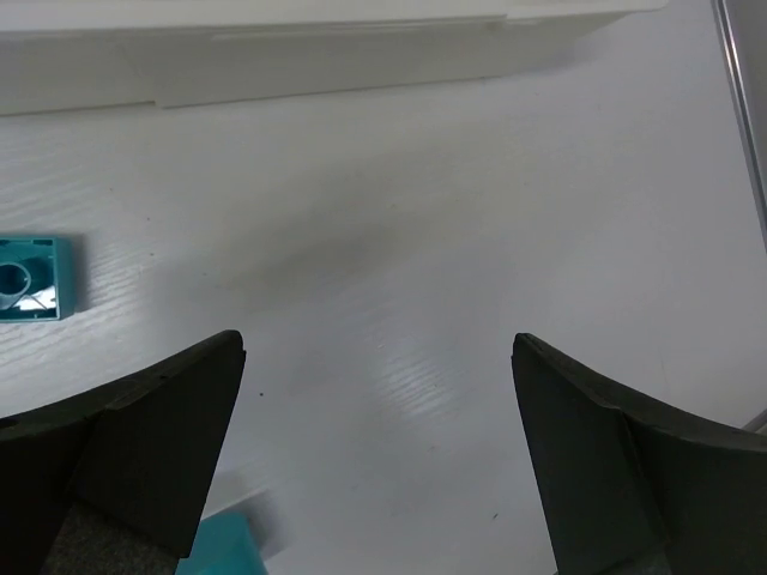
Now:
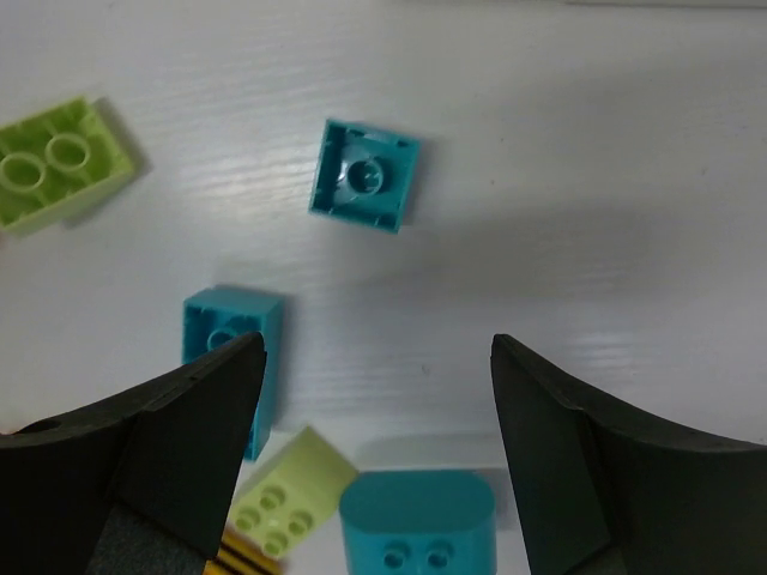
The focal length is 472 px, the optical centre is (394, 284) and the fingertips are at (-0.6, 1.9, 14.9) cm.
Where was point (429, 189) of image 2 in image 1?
[90, 273]
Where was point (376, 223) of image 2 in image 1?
[37, 316]
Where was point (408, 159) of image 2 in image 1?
[50, 253]
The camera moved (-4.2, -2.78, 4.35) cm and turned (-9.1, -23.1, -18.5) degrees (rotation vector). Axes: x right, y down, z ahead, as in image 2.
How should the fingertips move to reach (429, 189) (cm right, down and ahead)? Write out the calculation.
Same point in image 1: (90, 273)
Lens distortion: small
With the camera's turn undone = (90, 273) rotated by (9.1, 23.1, 18.5) degrees = (334, 148)
Disparity in x = 334 - 429 = -95 px
Pixels from centre = 334 - 394 = -60 px
Depth = (focal length * move right - pixels from centre * move ahead) / disparity = (472 * (-4.2) - (-60) * 4.35) / (-95) = (-1982.4 - (-261)) / (-95) = -1721.4 / (-95) = 18.1 cm
Right of the camera = (x - centre x) * depth / focal length = (429 - 394) * 18.1 / 472 = 1.3 cm
Down from the camera = (y - centre y) * depth / focal length = (189 - 284) * 18.1 / 472 = -3.6 cm
Offset = (right, down, depth) - fingertips = (1.3, -3.6, 18.1) - (-0.6, 1.9, 14.9) = (1.9, -5.5, 3.2) cm
Between the fingers? no
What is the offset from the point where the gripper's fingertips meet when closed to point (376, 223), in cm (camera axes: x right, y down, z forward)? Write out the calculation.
Same point in image 1: (37, 316)
Lens distortion: small
With the camera's turn undone = (37, 316) rotated by (9.1, 23.1, 18.5) degrees = (288, 173)
Disparity in x = 288 - 376 = -88 px
Pixels from centre = 288 - 394 = -106 px
Depth = (focal length * move right - pixels from centre * move ahead) / disparity = (472 * (-4.2) - (-106) * 4.35) / (-88) = (-1982.4 - (-461.1)) / (-88) = -1521.3 / (-88) = 17.3 cm
Right of the camera = (x - centre x) * depth / focal length = (376 - 394) * 17.3 / 472 = -0.7 cm
Down from the camera = (y - centre y) * depth / focal length = (223 - 284) * 17.3 / 472 = -2.2 cm
Offset = (right, down, depth) - fingertips = (-0.7, -2.2, 17.3) - (-0.6, 1.9, 14.9) = (-0.1, -4.1, 2.4) cm
Between the fingers? no
